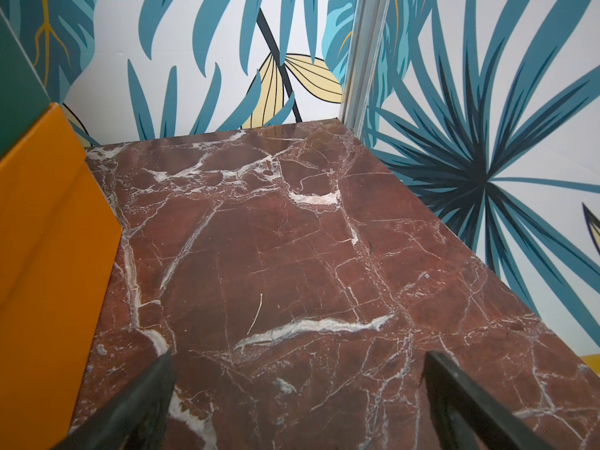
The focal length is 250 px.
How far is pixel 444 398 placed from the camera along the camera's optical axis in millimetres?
85

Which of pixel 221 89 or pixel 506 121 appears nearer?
pixel 506 121

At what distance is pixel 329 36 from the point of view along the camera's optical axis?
401 millimetres

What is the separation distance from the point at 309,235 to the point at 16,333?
8.40 inches

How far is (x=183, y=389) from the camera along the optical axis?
170 mm

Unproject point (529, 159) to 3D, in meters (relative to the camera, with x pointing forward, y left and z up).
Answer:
(0.242, -0.219, 0.058)

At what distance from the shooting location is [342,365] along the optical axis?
187mm

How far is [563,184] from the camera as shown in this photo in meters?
0.221

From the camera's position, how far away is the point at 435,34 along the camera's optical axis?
1.009 feet

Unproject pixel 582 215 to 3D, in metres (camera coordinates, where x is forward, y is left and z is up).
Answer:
(0.214, -0.238, 0.008)

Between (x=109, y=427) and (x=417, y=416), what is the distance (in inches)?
7.00

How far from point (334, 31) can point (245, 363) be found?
0.447 metres

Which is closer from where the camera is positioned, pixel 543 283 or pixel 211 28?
pixel 543 283

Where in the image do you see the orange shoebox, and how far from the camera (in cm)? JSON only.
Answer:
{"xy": [23, 273], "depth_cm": 13.5}

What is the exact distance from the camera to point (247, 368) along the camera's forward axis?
18.2 cm

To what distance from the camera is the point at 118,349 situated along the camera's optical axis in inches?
7.24

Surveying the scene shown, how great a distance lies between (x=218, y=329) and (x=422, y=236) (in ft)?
0.737

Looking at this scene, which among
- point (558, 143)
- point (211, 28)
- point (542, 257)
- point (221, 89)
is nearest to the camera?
point (558, 143)
